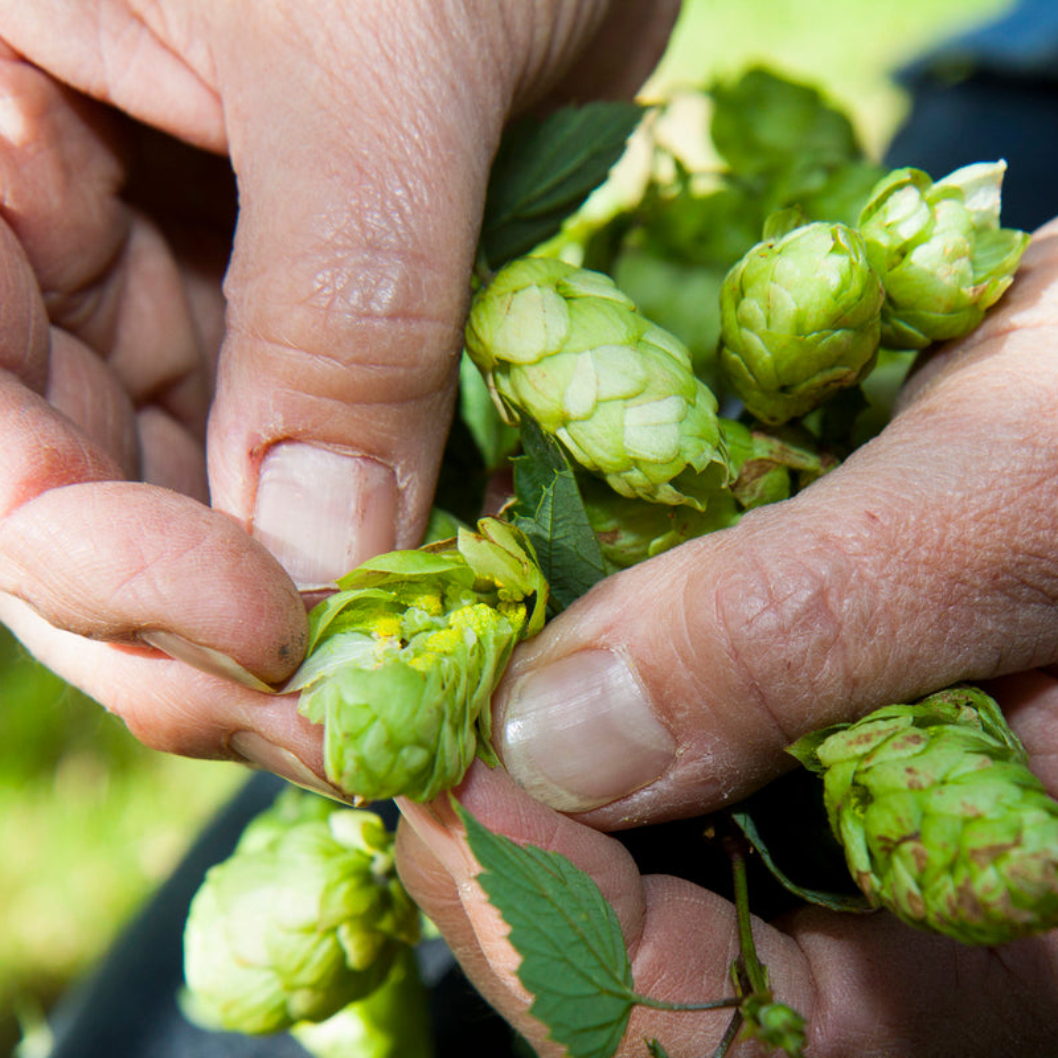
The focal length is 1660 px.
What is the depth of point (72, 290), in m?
0.27
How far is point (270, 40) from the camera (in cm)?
21.4
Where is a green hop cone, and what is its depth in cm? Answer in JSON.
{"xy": [951, 820], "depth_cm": 16.4}
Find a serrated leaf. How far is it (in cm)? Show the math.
Pixel: (554, 519)
Endpoints: (525, 419), (578, 597)
Size in the image = sqrt((578 - 525)^2 + (597 - 419)^2) = 186 px
True size ≈ 2.2 cm
Distance from the camera = focal length * true size / size in the image = 1660 * 2.2 / 186 = 19.6 cm
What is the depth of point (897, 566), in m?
0.19
